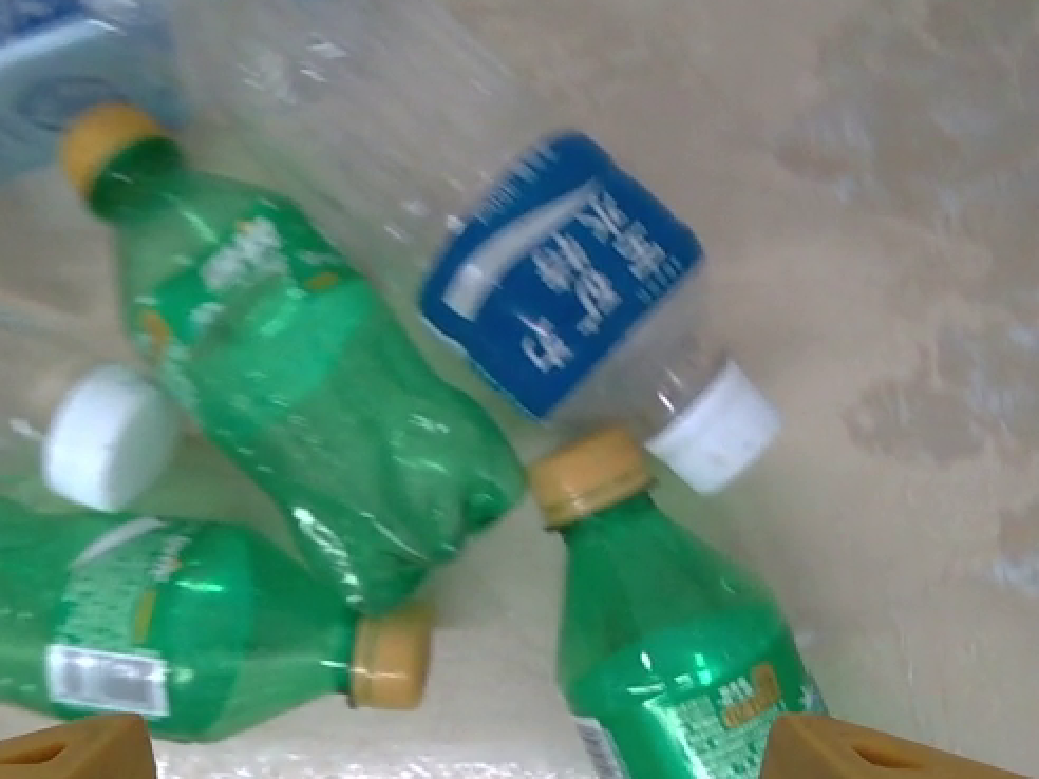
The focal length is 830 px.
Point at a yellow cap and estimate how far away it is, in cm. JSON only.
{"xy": [598, 469], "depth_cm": 20.6}
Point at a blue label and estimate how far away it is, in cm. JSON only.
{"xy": [571, 252], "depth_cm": 18.6}
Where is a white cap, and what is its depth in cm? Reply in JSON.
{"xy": [725, 427], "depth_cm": 20.1}
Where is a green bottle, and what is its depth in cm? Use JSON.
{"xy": [186, 625], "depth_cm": 20.7}
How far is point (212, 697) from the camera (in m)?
0.21
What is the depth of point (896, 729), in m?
0.24
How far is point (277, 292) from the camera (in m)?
0.20
